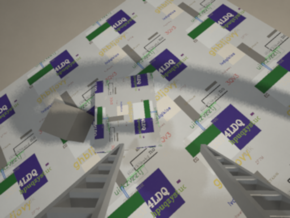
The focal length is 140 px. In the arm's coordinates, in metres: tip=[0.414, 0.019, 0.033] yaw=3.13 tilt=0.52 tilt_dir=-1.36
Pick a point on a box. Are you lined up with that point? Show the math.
Box: at (126, 113)
Going straight down, the gripper lands at: (163, 150)
Gap right in the image ≈ -0.062 m
Gap up in the image ≈ 0.060 m
Image right, in the arm's axes = (cos(yaw), sin(yaw)) = (cos(3.13), sin(3.13)) = (-1.000, 0.012)
Image up, in the arm's axes = (-sin(yaw), cos(yaw)) = (-0.012, -1.000)
Move = gap right × image right + gap up × image up = -0.062 × (-1.000, 0.012) + 0.060 × (-0.012, -1.000) = (0.061, -0.061) m
New position = tip + move = (0.414, 0.019) + (0.061, -0.061) = (0.475, -0.042) m
Length of the move = √(0.061² + (-0.061)²) = 0.086 m
Lined up (within 0.02 m)? 0.086 ≥ 0.02, so no
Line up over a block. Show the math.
Block: at (67, 122)
Going straight down, the gripper lands at: (163, 150)
Gap right in the image ≈ -0.154 m
Gap up in the image ≈ 0.042 m
Image right, in the arm's axes = (cos(yaw), sin(yaw)) = (cos(3.13), sin(3.13)) = (-1.000, 0.012)
Image up, in the arm's axes = (-sin(yaw), cos(yaw)) = (-0.012, -1.000)
Move = gap right × image right + gap up × image up = -0.154 × (-1.000, 0.012) + 0.042 × (-0.012, -1.000) = (0.153, -0.044) m
New position = tip + move = (0.414, 0.019) + (0.153, -0.044) = (0.567, -0.025) m
Length of the move = √(0.153² + (-0.044)²) = 0.159 m
Lined up already (within 0.02 m)? 0.159 ≥ 0.02, so no
